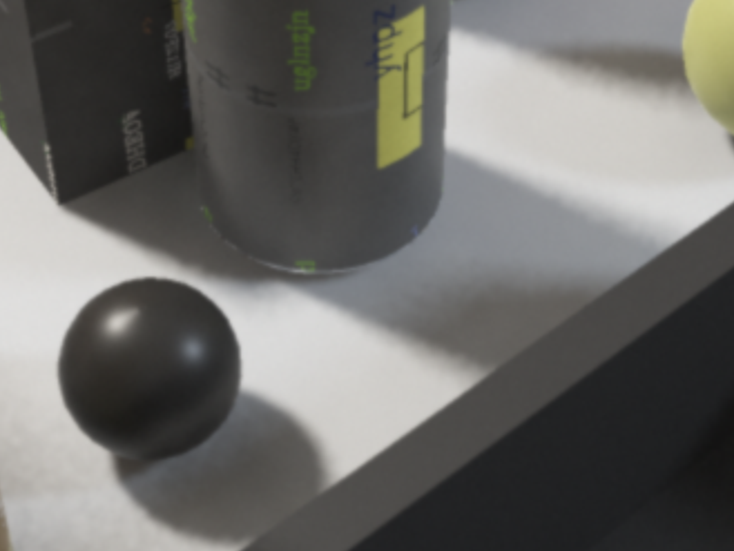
Estimate the camera's range to pixel 489,97. Use inches. Reply in plain English.
=> The camera depth at pixel 489,97 is 20.9 in.
Looking at this photo, what's the depth of the can near 315,1 (inches)? Reply in plain English.
=> The can near 315,1 lies at roughly 16.2 in from the camera.
Estimate how far from the lens pixel 226,407 is. Use inches. Reply in plain English.
=> The camera depth at pixel 226,407 is 17.0 in.
What's the camera depth reading for pixel 259,199 (inches)? Reply in plain English.
=> The distance from the camera to pixel 259,199 is 18.3 in.
